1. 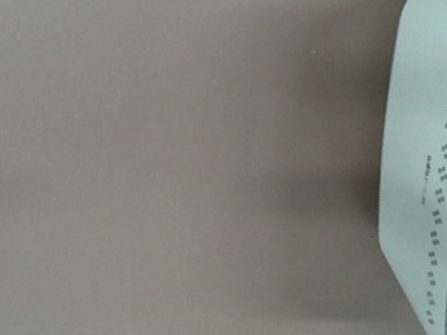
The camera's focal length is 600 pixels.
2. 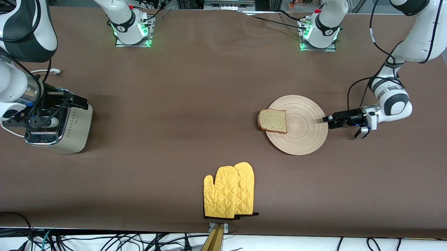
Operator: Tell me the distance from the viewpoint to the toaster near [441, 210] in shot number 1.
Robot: I'd estimate 33.8 cm.
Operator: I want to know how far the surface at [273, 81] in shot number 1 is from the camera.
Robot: Maybe 46.1 cm.
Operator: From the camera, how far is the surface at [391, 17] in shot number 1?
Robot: It's roughly 44.6 cm from the lens.
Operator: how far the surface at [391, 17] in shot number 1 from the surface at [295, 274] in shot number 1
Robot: Just about 22.5 cm.
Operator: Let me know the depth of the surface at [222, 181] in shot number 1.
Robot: I'd estimate 48.9 cm.
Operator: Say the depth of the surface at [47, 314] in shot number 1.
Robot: About 52.9 cm.
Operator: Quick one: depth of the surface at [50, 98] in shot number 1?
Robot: Somewhere near 46.4 cm.
